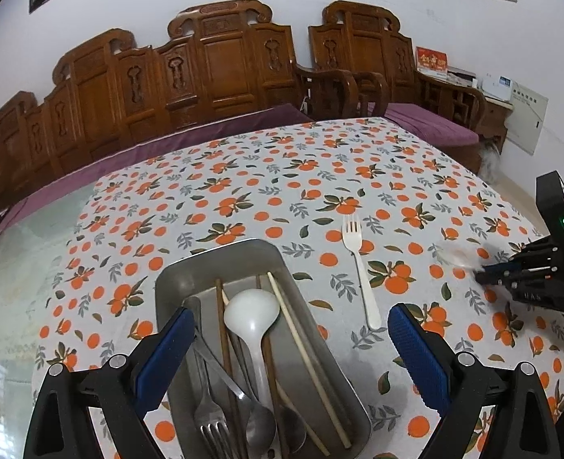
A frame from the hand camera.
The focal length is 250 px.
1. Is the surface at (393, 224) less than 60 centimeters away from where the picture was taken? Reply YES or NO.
YES.
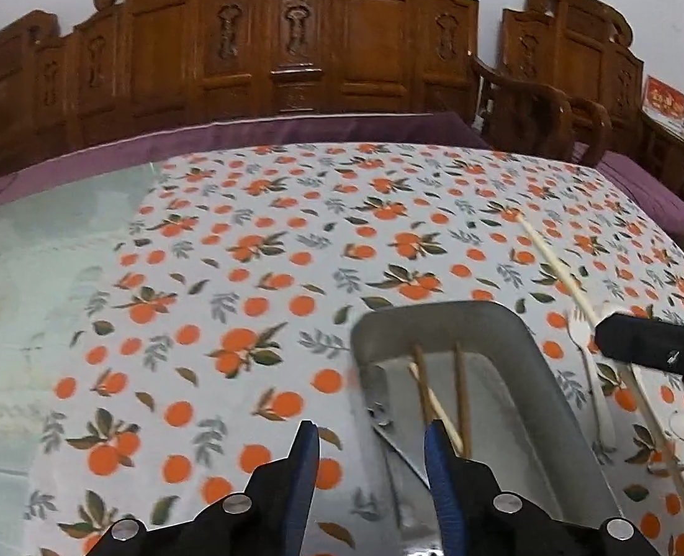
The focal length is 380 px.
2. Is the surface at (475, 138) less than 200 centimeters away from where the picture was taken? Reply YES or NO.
YES.
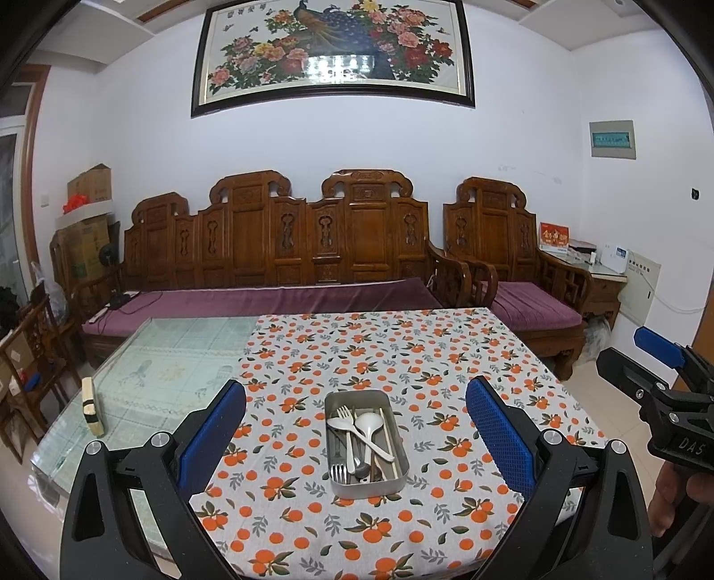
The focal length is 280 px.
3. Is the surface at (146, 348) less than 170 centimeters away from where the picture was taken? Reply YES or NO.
YES.
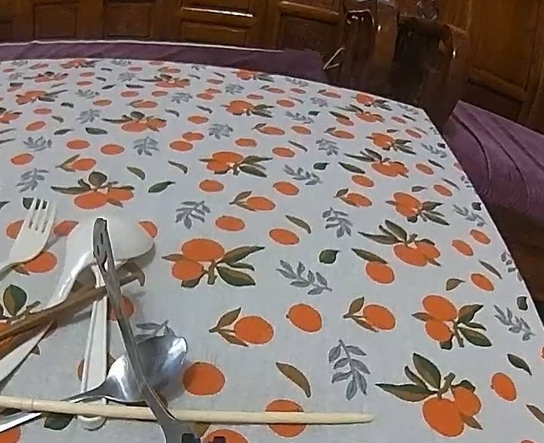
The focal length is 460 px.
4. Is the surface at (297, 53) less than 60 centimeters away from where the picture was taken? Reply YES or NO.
NO.
